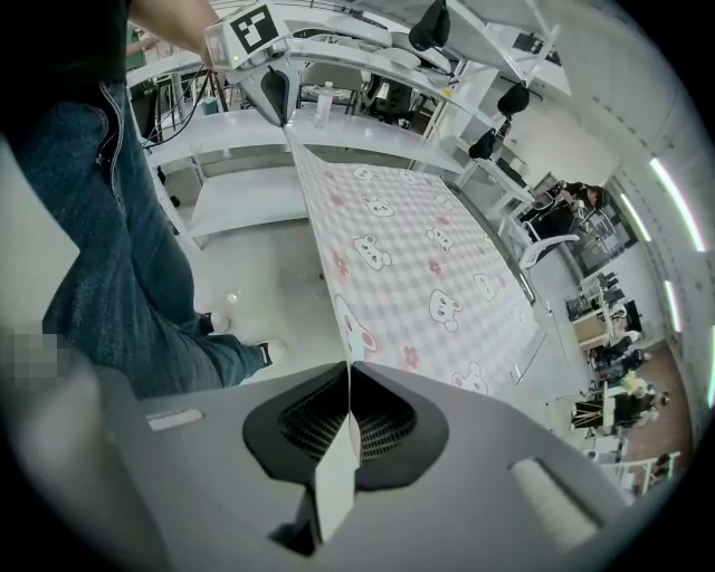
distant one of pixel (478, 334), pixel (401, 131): Pixel (401, 131)
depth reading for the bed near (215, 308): Not in frame
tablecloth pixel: (407, 264)
